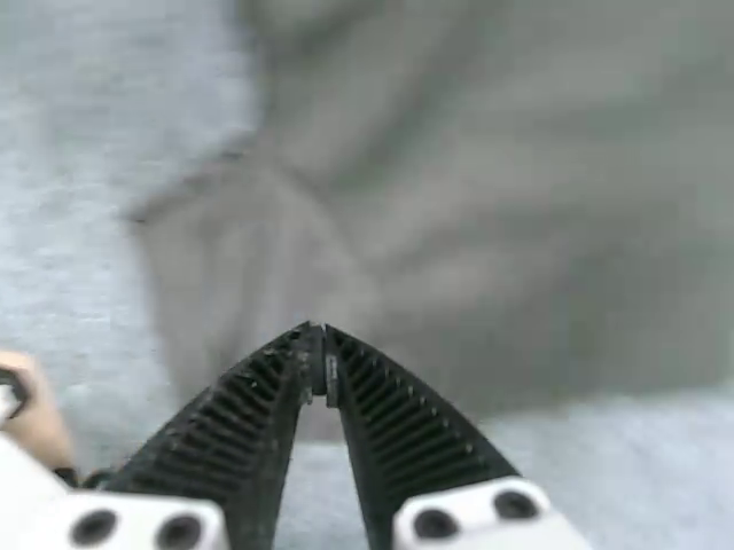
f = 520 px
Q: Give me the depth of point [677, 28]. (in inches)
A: about 6.8 inches
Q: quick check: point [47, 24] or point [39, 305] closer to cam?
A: point [47, 24]
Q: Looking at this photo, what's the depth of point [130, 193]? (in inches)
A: about 7.1 inches
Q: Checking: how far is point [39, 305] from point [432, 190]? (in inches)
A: about 5.9 inches
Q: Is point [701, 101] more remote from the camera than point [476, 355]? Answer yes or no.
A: no
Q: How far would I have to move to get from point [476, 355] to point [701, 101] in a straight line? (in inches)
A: about 4.9 inches
